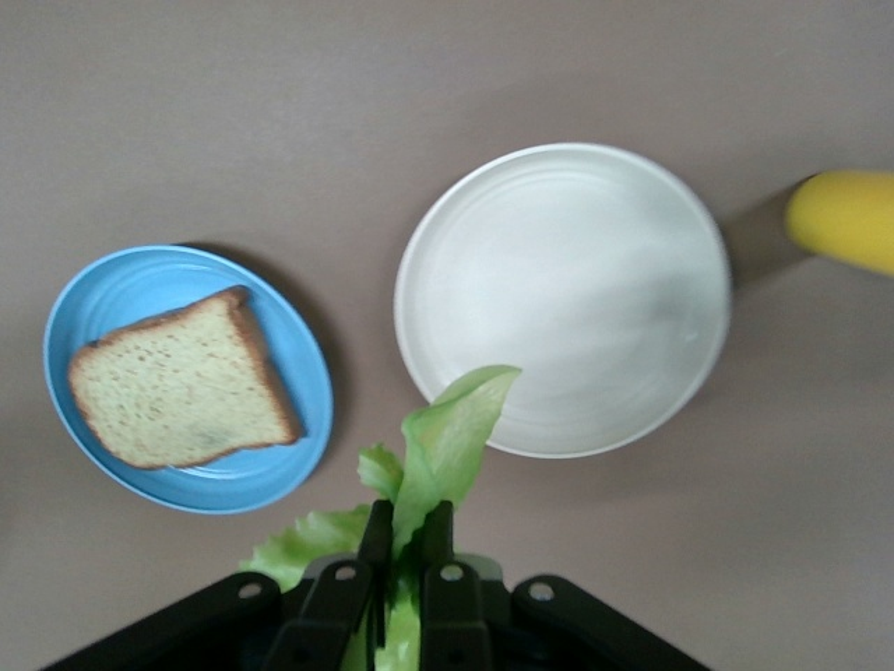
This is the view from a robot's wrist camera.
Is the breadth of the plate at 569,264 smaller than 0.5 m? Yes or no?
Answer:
yes
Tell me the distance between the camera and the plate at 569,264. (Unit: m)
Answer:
0.338 m
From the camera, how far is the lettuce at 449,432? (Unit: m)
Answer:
0.155 m
